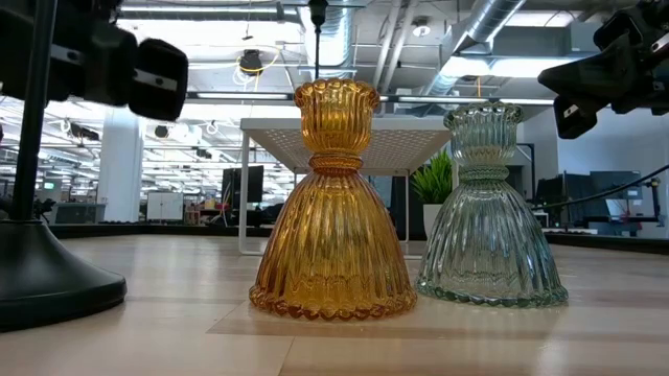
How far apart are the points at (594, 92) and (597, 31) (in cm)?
10.4
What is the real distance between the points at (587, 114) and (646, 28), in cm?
9.6
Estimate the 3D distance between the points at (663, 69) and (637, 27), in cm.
5.5
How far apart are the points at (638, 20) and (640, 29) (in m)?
0.012
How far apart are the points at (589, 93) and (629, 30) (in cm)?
8.8
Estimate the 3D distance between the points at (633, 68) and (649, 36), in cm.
6.2
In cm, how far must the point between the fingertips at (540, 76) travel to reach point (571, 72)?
2.7
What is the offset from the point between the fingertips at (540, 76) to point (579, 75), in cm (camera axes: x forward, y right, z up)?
-1.5, 3.1, -0.4
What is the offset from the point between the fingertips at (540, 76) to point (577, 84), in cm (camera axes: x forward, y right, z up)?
-1.7, 2.8, -1.3
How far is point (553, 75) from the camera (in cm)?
35.9
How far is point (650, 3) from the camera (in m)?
0.344
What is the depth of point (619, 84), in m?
0.337
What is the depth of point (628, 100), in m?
0.364
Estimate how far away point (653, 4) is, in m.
0.342
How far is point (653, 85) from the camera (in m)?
0.336
